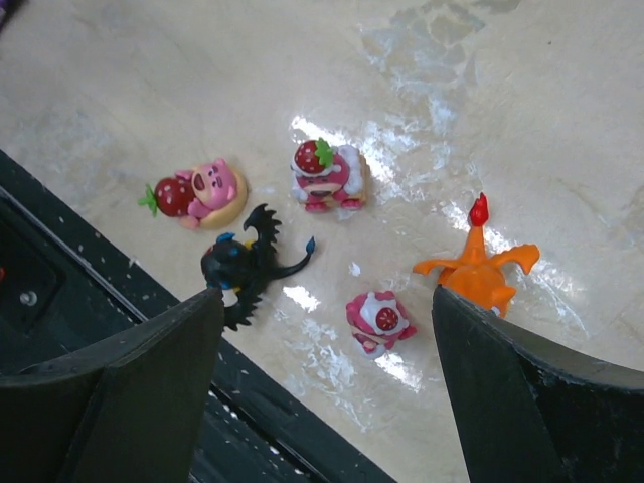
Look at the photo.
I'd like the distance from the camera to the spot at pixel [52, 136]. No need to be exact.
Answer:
0.40m.
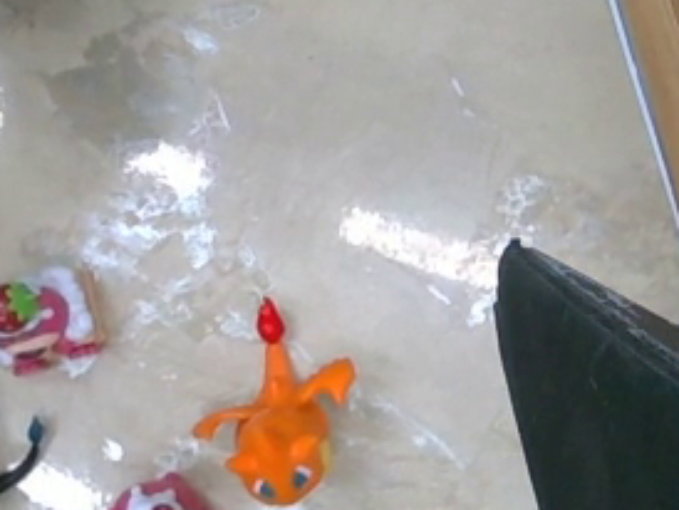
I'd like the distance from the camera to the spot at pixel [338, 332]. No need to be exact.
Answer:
0.46m.
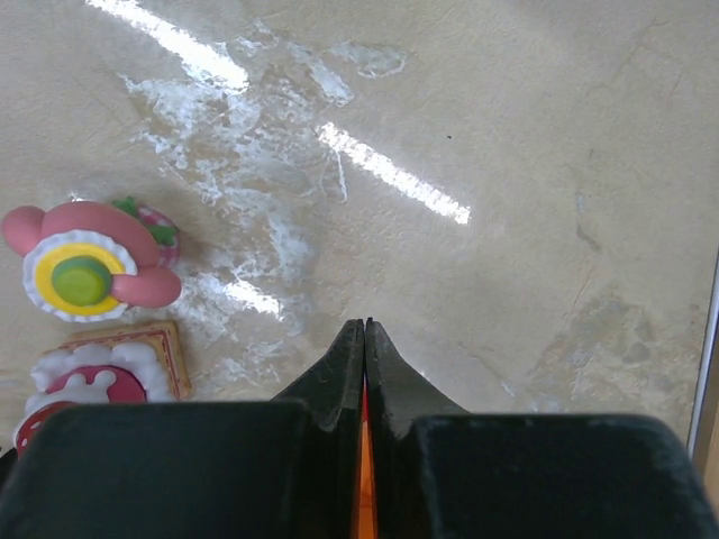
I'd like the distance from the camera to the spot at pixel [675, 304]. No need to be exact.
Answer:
0.23m.
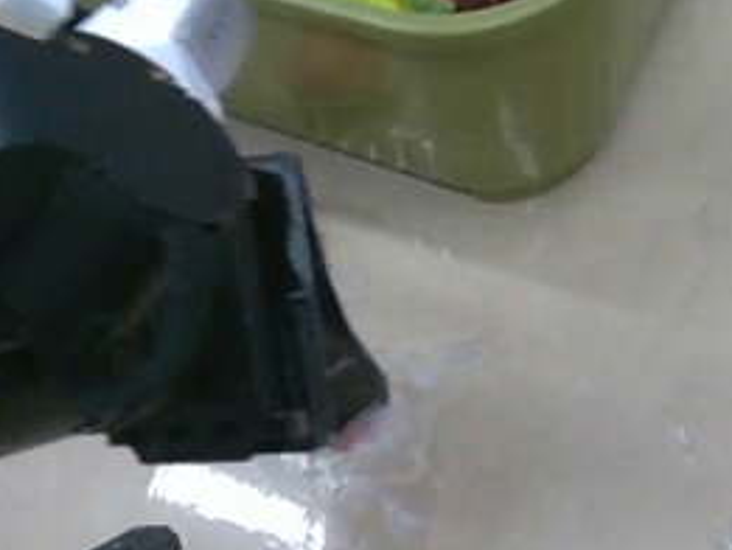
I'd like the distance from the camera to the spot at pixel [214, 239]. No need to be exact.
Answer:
0.27m.
